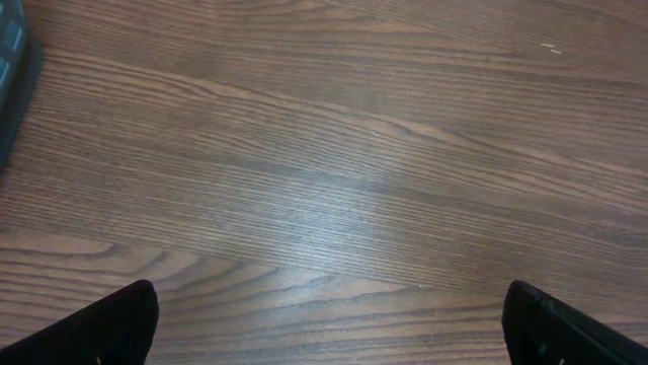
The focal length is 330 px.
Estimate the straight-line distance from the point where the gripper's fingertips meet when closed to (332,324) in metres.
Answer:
0.201

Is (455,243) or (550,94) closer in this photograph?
(455,243)

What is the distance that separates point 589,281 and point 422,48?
298mm

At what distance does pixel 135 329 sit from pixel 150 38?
1.020 ft

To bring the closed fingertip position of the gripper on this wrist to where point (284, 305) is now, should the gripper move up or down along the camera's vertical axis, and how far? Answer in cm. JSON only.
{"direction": "down", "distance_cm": 6.8}

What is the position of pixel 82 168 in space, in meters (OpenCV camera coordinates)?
(-0.204, -0.012, 0.273)

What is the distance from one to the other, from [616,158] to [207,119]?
0.450 metres

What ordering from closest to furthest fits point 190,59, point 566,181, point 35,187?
point 35,187 < point 190,59 < point 566,181

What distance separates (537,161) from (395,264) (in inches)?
7.85

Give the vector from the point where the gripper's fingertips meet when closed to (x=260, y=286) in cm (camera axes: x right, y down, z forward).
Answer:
(-5.3, 5.3, 17.9)

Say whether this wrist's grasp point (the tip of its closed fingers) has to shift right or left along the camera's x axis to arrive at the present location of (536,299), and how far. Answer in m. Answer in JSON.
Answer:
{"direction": "right", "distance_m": 0.051}

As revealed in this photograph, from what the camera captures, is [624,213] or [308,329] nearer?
[308,329]

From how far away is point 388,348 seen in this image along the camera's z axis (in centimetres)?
28.0

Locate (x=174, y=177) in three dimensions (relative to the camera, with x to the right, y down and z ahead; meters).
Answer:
(-0.131, -0.005, 0.284)

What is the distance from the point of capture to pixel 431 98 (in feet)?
1.146

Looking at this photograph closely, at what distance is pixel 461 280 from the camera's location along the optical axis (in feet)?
1.003

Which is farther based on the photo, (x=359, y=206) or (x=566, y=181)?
(x=566, y=181)

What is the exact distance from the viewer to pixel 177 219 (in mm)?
276

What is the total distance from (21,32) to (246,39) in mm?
176

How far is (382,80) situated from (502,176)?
161 mm

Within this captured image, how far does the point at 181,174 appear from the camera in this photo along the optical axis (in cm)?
28.6

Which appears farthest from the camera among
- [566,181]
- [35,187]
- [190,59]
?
[566,181]

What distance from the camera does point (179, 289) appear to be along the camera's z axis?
264 mm

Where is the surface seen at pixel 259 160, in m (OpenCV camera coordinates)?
(-0.060, -0.020, 0.301)

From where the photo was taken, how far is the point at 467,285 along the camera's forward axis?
1.003ft

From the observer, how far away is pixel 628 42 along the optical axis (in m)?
0.425

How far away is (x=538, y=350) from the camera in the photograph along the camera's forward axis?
2.90 inches
